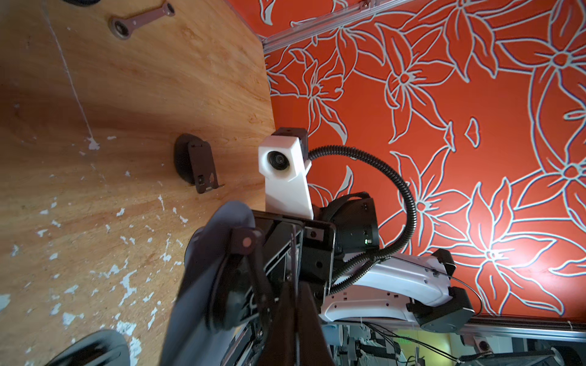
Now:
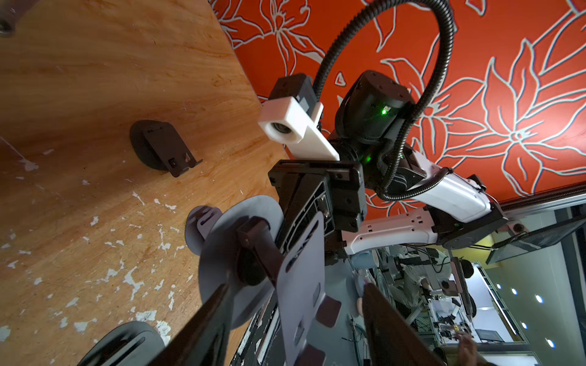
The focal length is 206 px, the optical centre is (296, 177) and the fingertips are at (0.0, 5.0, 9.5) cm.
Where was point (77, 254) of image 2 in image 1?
[94, 240]
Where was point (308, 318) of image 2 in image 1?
out of view
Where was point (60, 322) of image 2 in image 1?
[53, 308]
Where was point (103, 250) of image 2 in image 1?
[116, 243]
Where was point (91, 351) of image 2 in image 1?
[65, 352]
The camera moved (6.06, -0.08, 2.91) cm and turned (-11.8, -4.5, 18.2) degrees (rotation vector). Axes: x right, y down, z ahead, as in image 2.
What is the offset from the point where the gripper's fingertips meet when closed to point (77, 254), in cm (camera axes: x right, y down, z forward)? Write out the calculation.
Same point in image 1: (94, 240)
Lens distortion: small
Without the rotation = (94, 240) rotated by (11.8, 4.5, -18.2) degrees = (154, 243)
Disparity in x = 154 - 77 = 77 px
Pixels from centre = 154 - 296 = -142 px
Depth = (focal length × move right - pixels from centre × move ahead) / disparity = (206 × 6.06 - (-142) × 2.91) / 77 = (1248.36 - (-413.22)) / 77 = 1661.58 / 77 = 21.6 cm
Right of the camera ≈ -23.1 cm
Down from the camera ≈ 7.7 cm
Offset = (right, down, depth) - fingertips = (-23.1, 7.7, 21.6) - (0.0, 5.0, 9.5) = (-23.1, 2.7, 12.1) cm
Between the fingers? no
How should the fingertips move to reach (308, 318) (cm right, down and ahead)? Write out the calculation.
Same point in image 1: out of view, so can't triangulate
Depth by eye ≈ 13.4 cm
Right of the camera ≈ 0.8 cm
Down from the camera ≈ 8.7 cm
Offset = (right, down, depth) - fingertips = (0.8, 8.7, 13.4) - (0.0, 5.0, 9.5) = (0.8, 3.7, 3.9) cm
Between the fingers? no
